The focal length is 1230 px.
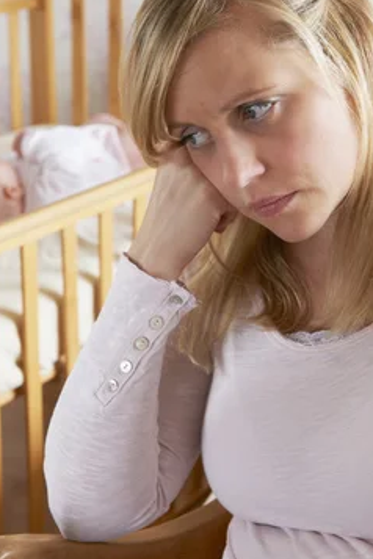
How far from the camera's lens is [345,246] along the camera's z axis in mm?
1043

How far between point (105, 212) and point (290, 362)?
31.1 inches

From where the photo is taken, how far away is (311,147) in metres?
0.96

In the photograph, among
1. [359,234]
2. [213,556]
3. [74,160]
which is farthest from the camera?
[74,160]

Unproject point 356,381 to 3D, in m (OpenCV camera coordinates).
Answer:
(0.14, 0.08, 0.99)

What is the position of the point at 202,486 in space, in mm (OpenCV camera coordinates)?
(29, 362, 2144)

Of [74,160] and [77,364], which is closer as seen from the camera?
[77,364]

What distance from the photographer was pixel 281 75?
3.09ft

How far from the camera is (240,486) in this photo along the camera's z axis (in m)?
1.07

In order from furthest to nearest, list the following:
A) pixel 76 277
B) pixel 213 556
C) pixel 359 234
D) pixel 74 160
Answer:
pixel 74 160 > pixel 76 277 > pixel 213 556 > pixel 359 234

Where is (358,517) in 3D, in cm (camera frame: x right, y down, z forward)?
(14, 19, 99)

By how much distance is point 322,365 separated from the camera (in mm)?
1021

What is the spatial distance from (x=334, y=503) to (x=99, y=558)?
25 cm

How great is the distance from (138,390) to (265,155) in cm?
24

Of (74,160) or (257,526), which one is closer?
(257,526)

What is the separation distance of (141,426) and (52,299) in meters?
0.84

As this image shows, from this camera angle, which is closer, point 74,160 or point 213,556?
point 213,556

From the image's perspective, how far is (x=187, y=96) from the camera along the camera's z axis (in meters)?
0.96

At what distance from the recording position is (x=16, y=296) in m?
1.90

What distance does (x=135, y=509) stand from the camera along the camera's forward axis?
1.14m

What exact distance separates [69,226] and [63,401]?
631 millimetres

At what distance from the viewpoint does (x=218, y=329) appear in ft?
3.64

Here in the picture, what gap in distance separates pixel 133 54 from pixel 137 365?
0.87ft
